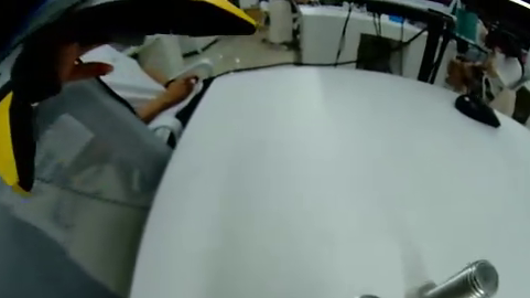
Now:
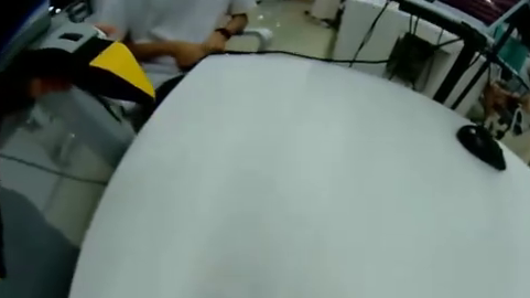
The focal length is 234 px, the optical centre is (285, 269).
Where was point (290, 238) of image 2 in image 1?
[374, 199]
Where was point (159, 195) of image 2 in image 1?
[224, 187]
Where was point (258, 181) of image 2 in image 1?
[323, 159]
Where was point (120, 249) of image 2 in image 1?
[190, 246]
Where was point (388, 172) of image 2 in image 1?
[420, 140]
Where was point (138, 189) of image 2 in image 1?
[195, 187]
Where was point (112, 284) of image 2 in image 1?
[188, 285]
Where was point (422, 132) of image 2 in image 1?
[427, 108]
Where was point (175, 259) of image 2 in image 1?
[267, 239]
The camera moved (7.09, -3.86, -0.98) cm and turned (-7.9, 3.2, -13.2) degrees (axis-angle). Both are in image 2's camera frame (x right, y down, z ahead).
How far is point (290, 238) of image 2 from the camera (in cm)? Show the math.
Match in image 1: (374, 199)
Lens distortion: too large to triangulate
Estimated depth ≈ 17.6 cm
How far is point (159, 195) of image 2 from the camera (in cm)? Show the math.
Match in image 1: (224, 187)
Lens distortion: too large to triangulate
Estimated depth ≈ 17.9 cm
